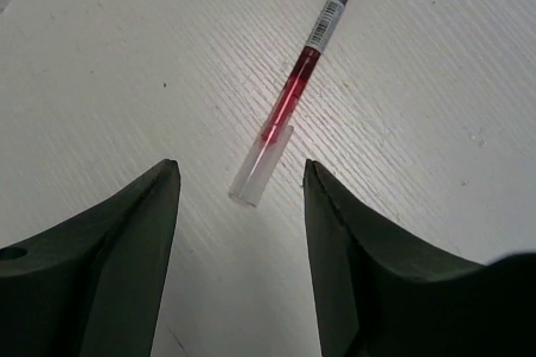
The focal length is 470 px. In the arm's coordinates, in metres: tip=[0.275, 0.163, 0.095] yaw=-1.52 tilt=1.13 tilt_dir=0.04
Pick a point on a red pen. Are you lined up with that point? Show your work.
Red pen: pixel (255, 172)
Where the gripper would land if it went straight down: (244, 194)
Error right in the image ≈ 0.005 m
Error up in the image ≈ 0.010 m
Image right, in the arm's axes = (cos(yaw), sin(yaw)) = (cos(-1.52), sin(-1.52)) = (0.051, -0.999)
Image up, in the arm's axes = (-sin(yaw), cos(yaw)) = (0.999, 0.051)
Move = error right × image right + error up × image up = 0.005 × (0.051, -0.999) + 0.010 × (0.999, 0.051) = (0.010, -0.004) m
Goal = tip + move = (0.275, 0.163) + (0.010, -0.004) = (0.285, 0.159) m
Length of the move = √(0.010² + (-0.004)²) = 0.011 m
Lined up (within 0.02 m)? 0.011 < 0.02, so yes
